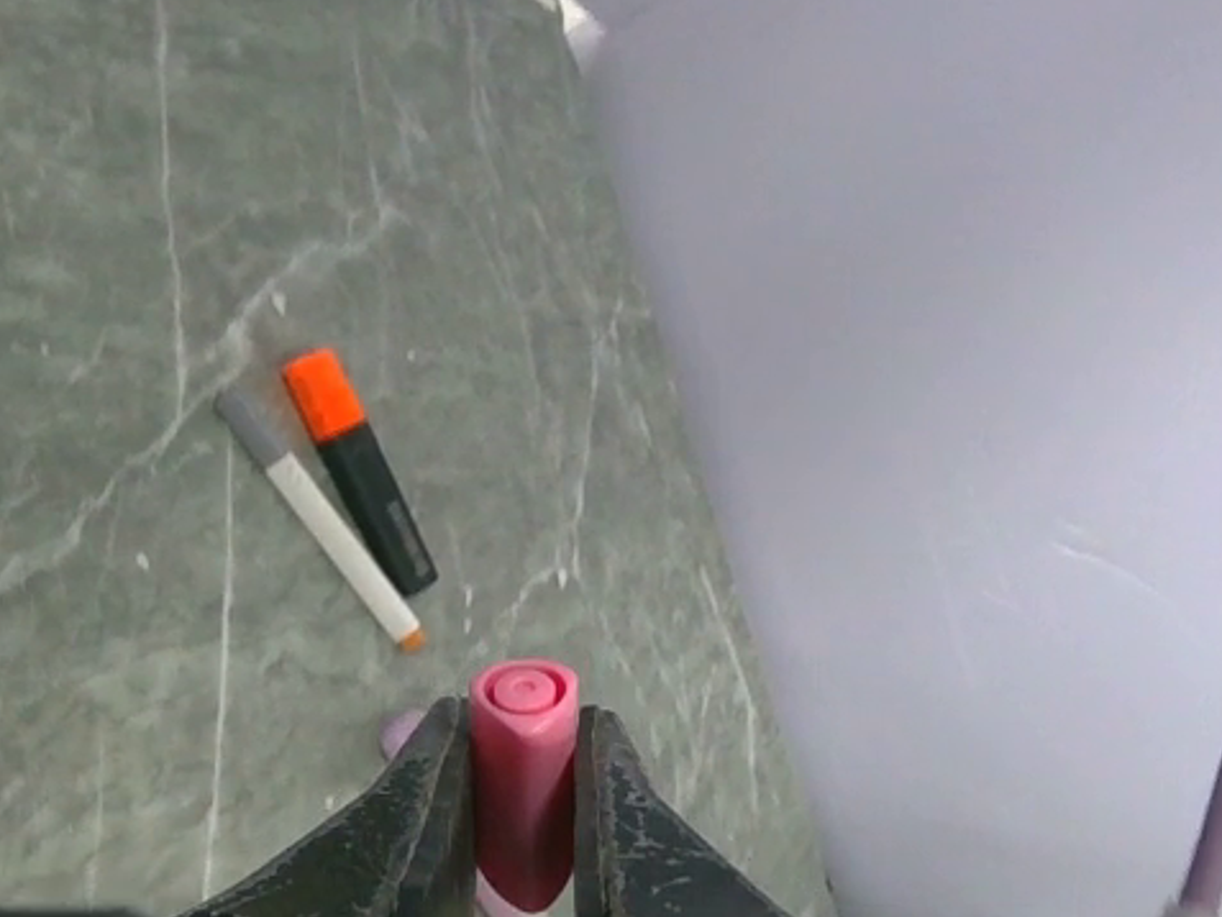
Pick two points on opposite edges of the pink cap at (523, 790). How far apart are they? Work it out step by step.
Physical size ≈ 3.1 cm
Edge pixels: (523, 662), (523, 910)
Size in the image = 910 - 662 = 248 px
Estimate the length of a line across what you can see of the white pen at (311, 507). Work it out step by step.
Physical size ≈ 12.4 cm
Edge pixels: (223, 392), (418, 646)
Size in the image = √((418 - 223)² + (646 - 392)²) = 320 px
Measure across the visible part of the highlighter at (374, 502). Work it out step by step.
Physical size ≈ 10.6 cm
Edge pixels: (303, 354), (418, 591)
Size in the image = √((418 - 303)² + (591 - 354)²) = 263 px
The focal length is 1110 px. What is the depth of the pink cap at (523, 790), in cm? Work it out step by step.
Depth = focal length · physical size / size in the image = 1110 · 3.1 / 248 = 13.9 cm
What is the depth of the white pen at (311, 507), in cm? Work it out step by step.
Depth = focal length · physical size / size in the image = 1110 · 12.4 / 320 = 43.0 cm
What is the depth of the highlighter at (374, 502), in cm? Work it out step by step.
Depth = focal length · physical size / size in the image = 1110 · 10.6 / 263 = 44.7 cm
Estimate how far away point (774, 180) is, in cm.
74.8
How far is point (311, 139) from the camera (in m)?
0.499
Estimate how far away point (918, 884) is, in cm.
74.9
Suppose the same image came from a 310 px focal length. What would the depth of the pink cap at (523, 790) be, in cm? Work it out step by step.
Depth = focal length · physical size / size in the image = 310 · 3.1 / 248 = 3.9 cm
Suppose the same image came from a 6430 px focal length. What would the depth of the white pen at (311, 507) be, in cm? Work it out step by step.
Depth = focal length · physical size / size in the image = 6430 · 12.4 / 320 = 249.2 cm
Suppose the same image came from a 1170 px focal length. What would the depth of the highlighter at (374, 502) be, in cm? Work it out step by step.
Depth = focal length · physical size / size in the image = 1170 · 10.6 / 263 = 47.2 cm
